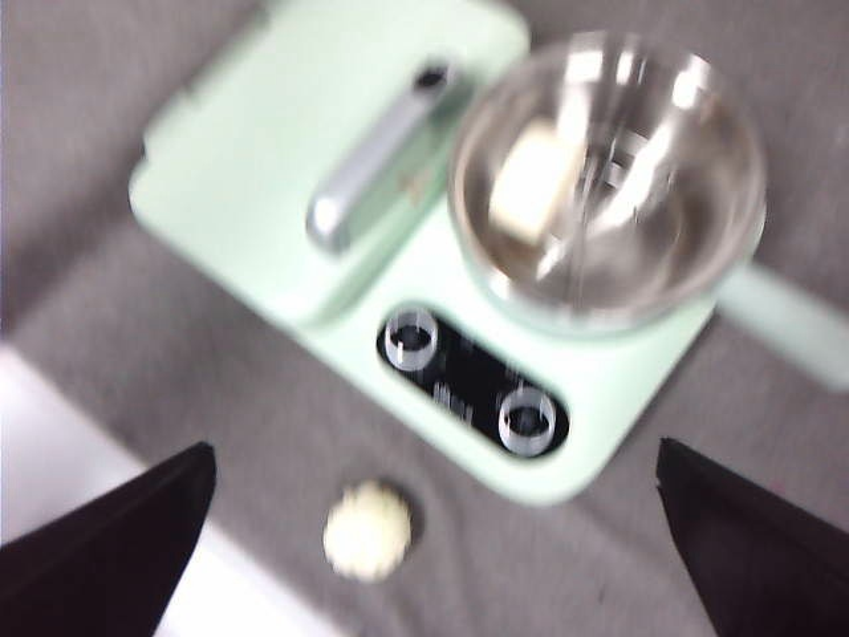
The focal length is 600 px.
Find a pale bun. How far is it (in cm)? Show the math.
Position in the image: (368, 530)
Edge pixels: (328, 517), (410, 545)
Size in the image = √((410 - 328)² + (545 - 517)²) = 87 px
Actual size ≈ 5.7 cm
Depth = focal length × actual size / size in the image = 600 × 5.7 / 87 = 39.3 cm
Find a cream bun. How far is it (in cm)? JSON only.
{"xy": [537, 181], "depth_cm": 31.8}
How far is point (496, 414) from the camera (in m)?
0.366
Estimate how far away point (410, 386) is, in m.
0.378
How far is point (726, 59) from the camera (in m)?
0.461
